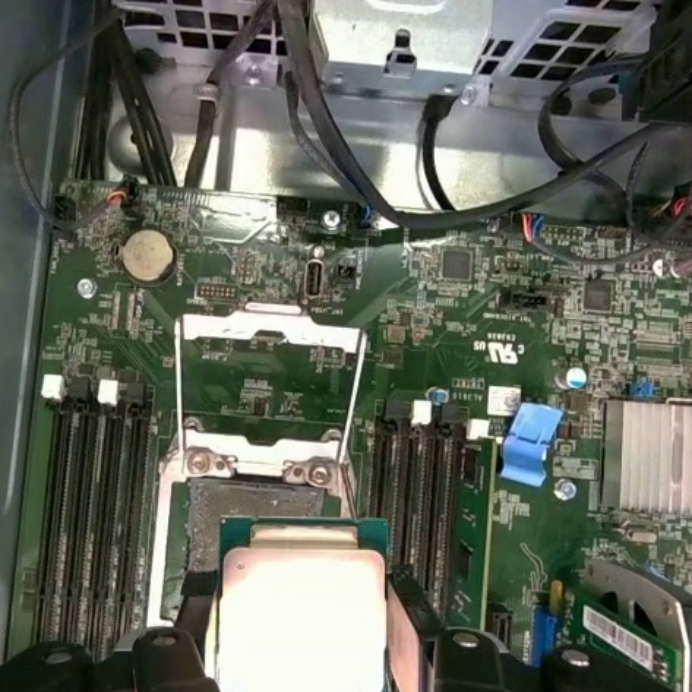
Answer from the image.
1. If the picture were mirrored vertically, on which side of the blue connector at x=528, y=439 would the finned silver heatsink at x=669, y=452 show up, right or left?
right
2. If the arm must grab whichever item is horizontally nearer the right edge of the image, which does it take, the finned silver heatsink at x=669, y=452 or the blue connector at x=528, y=439?
the finned silver heatsink
